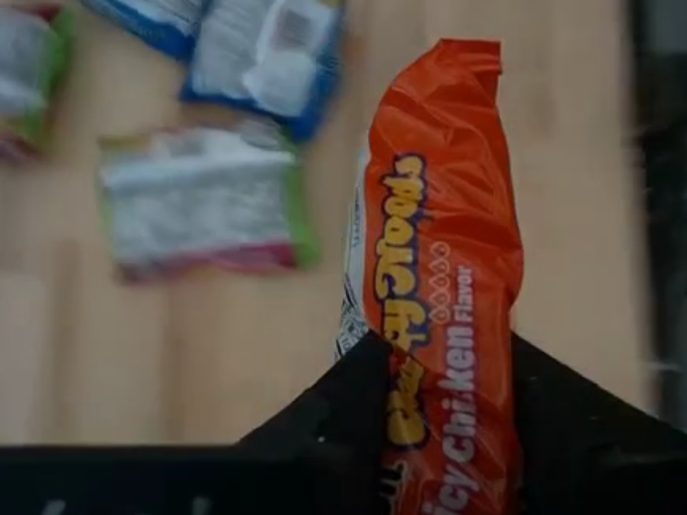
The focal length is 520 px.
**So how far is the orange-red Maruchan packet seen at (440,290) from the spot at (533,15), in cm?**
Close to 37.5 centimeters.

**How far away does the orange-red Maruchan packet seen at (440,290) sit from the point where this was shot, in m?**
The depth is 0.093 meters.

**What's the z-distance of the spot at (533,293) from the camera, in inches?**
The spot at (533,293) sits about 14.0 inches away.

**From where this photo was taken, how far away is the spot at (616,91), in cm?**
The camera is 37.0 centimeters from the spot at (616,91).

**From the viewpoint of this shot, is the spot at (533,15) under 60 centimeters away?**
Yep.

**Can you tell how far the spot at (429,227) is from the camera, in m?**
Somewhere near 0.098 meters.

